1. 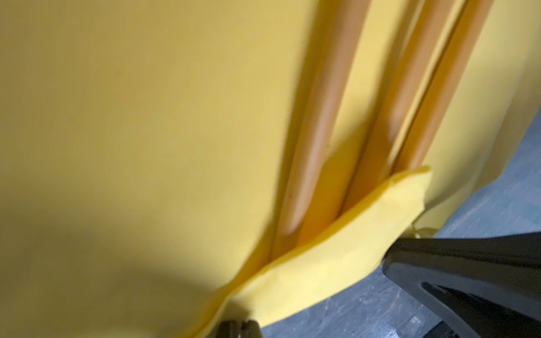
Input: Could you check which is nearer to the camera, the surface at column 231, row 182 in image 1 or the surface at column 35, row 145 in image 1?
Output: The surface at column 35, row 145 in image 1.
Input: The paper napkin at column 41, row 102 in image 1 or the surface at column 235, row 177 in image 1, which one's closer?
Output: The paper napkin at column 41, row 102 in image 1.
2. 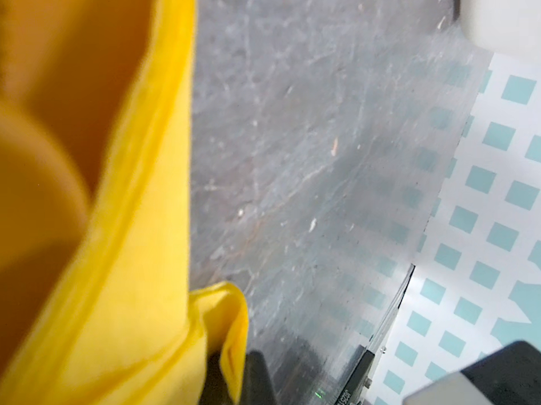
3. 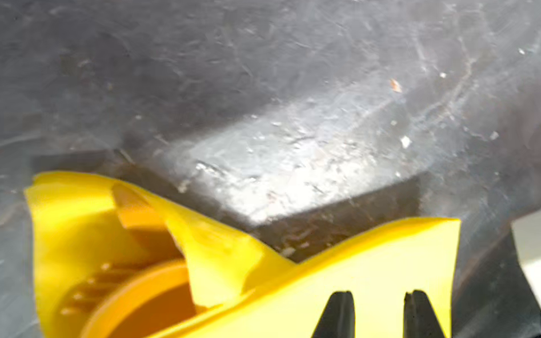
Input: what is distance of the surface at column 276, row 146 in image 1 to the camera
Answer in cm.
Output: About 6.8 centimetres.
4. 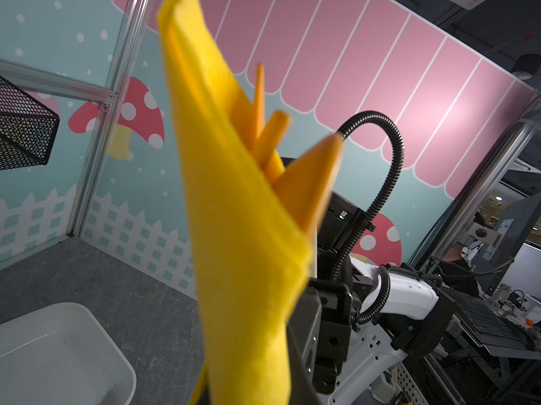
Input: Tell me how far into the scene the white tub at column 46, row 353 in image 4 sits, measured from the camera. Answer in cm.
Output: About 42.2 centimetres.
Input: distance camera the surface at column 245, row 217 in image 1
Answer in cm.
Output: About 7.4 centimetres.
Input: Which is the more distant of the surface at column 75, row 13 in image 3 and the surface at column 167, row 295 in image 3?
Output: The surface at column 167, row 295 in image 3.
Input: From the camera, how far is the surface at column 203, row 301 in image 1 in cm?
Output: About 7.9 centimetres.
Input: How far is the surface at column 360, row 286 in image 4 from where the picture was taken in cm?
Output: About 26.7 centimetres.
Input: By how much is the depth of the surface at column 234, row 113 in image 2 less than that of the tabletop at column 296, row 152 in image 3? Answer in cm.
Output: 8.4 centimetres.
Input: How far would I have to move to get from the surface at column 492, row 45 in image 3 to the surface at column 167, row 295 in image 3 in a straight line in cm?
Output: About 15.6 centimetres.
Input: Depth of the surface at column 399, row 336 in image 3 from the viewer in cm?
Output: About 18.1 centimetres.
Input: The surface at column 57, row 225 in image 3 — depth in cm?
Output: About 13.6 centimetres.
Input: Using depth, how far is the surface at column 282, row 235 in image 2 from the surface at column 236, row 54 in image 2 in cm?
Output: About 5.7 centimetres.
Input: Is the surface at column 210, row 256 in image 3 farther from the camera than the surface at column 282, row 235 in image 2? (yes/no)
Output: Yes.
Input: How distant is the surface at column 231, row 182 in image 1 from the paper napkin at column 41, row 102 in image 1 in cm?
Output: About 3.8 centimetres.
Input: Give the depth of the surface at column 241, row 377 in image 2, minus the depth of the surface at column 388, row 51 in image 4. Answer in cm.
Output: -49.8 centimetres.
